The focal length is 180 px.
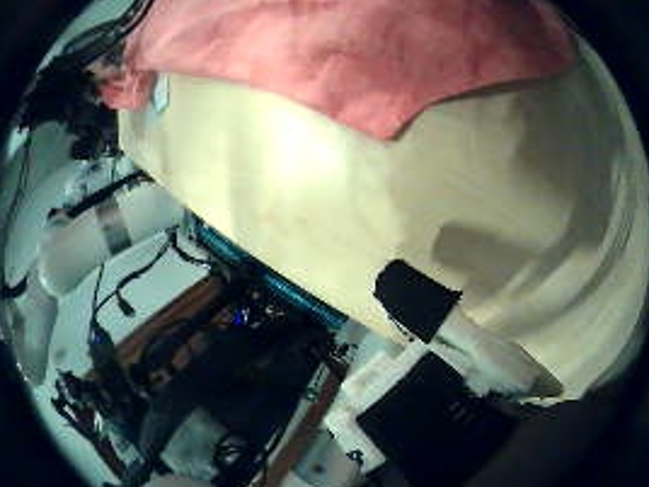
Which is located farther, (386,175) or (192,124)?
(192,124)

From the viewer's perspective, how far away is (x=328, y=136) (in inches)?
3.40

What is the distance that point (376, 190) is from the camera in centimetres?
8.9

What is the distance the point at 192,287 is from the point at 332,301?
1.64 metres

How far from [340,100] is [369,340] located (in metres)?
0.20

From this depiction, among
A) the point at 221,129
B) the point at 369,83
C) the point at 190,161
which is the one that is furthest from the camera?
the point at 190,161

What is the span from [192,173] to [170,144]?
65mm

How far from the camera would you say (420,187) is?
0.256 ft

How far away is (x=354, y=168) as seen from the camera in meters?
0.09

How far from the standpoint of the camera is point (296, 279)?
154 millimetres

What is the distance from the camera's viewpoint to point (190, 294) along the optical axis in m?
1.27

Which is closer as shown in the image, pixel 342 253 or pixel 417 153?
pixel 417 153

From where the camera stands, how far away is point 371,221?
0.10 m

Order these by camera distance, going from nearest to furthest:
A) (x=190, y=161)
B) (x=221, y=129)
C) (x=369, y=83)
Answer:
(x=369, y=83) < (x=221, y=129) < (x=190, y=161)

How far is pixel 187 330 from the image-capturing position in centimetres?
18.4

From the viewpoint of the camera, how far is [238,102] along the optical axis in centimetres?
9.8

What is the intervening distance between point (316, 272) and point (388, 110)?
11.3 centimetres

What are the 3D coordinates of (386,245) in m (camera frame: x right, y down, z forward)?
(0.035, 0.001, 0.101)

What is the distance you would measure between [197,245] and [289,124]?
1.187 ft

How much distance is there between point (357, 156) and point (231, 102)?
0.334 feet

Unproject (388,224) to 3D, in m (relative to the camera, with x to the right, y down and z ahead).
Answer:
(0.034, -0.010, 0.094)

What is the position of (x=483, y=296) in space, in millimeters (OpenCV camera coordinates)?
(94, 32, 84)

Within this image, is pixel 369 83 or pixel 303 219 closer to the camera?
pixel 369 83
